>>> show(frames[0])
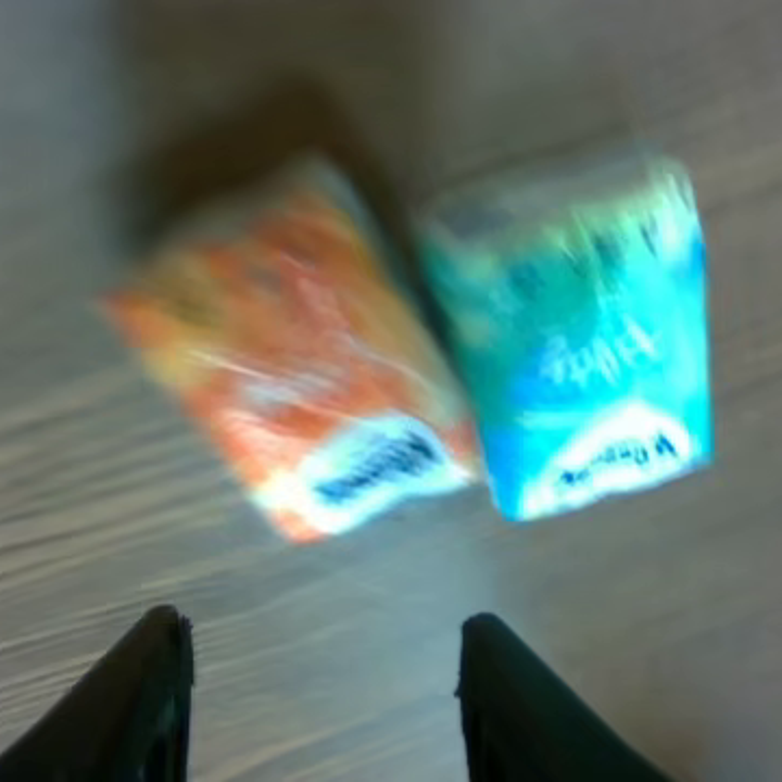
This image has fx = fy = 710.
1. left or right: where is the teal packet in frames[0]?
right
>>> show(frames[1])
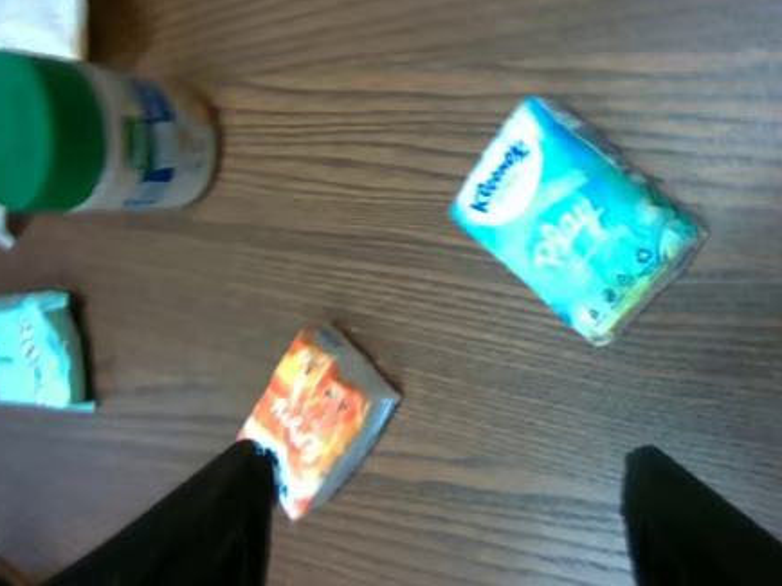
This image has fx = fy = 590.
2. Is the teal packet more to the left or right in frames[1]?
right
